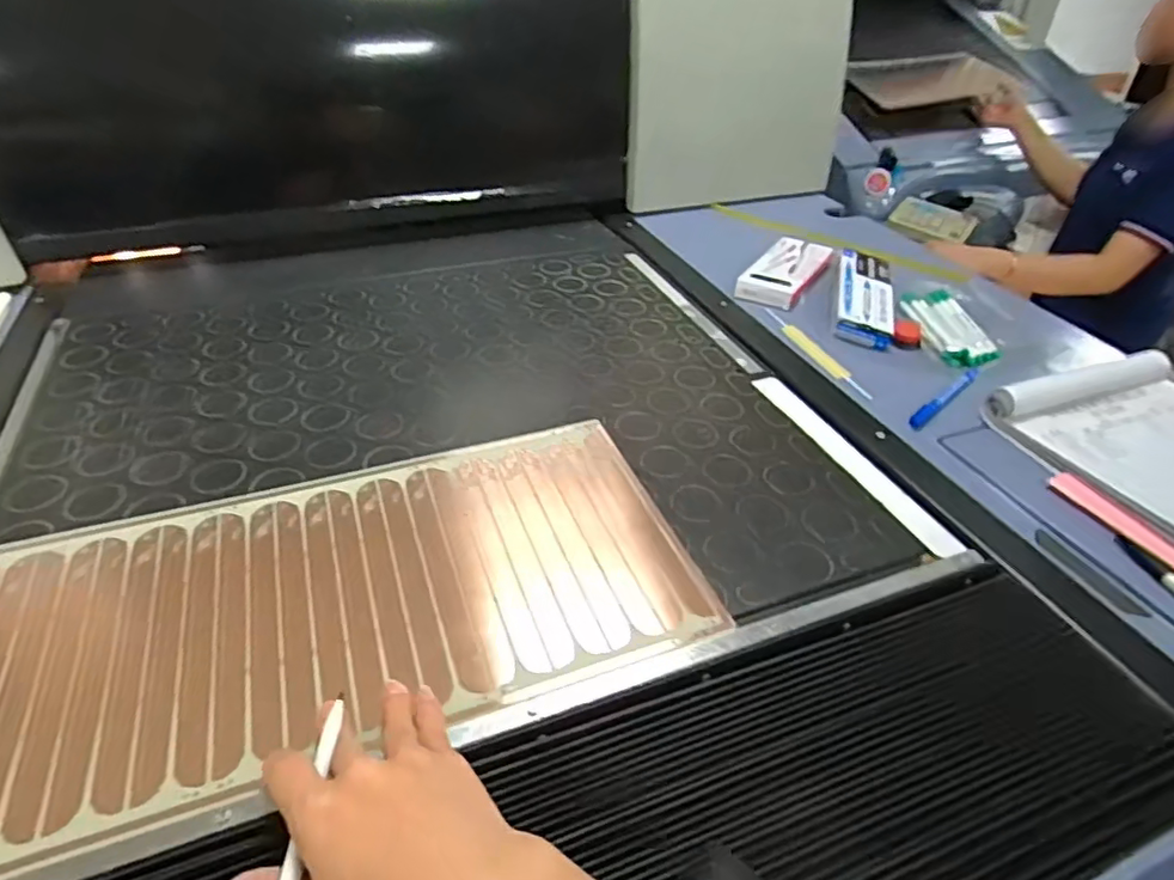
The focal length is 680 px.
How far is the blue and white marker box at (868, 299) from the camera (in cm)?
82.7
